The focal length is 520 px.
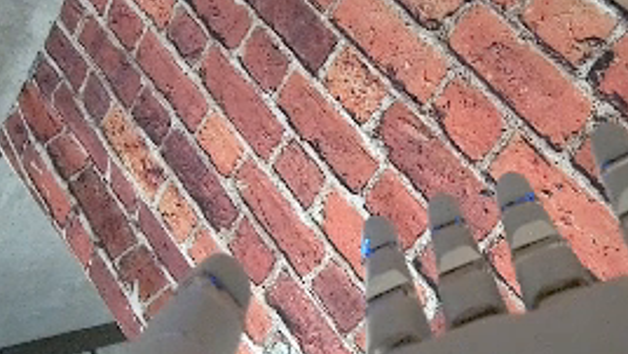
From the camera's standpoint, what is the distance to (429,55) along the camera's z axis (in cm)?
60.3

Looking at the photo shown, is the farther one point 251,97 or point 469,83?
point 251,97

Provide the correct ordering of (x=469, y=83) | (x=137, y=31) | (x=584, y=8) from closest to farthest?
1. (x=584, y=8)
2. (x=469, y=83)
3. (x=137, y=31)

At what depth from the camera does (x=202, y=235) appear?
0.839m

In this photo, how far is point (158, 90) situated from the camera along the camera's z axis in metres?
0.895

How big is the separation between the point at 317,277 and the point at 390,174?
16.8 centimetres

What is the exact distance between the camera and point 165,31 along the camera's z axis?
88.3 cm

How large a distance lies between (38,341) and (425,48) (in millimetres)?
1562

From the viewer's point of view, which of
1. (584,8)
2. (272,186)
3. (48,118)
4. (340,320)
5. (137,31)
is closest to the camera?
(584,8)

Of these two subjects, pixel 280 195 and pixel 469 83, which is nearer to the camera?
pixel 469 83

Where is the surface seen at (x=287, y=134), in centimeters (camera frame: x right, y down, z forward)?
(-3.1, -5.2, 73.2)

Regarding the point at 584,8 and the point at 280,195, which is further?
the point at 280,195

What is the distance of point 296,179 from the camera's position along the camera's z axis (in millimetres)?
723

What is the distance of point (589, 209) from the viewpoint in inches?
19.28

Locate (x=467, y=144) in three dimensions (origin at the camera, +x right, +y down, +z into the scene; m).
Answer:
(0.176, -0.035, 0.571)

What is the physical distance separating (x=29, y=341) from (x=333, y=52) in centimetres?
144.2

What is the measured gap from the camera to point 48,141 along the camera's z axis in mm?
1098

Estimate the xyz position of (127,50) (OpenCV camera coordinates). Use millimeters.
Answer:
(-296, -191, 942)

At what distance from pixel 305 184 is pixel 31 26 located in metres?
0.701

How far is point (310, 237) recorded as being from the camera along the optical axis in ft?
2.326

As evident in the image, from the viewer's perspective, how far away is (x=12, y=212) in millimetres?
1370

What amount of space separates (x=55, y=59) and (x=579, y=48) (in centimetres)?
94.3

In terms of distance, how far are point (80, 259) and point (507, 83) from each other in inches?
31.16
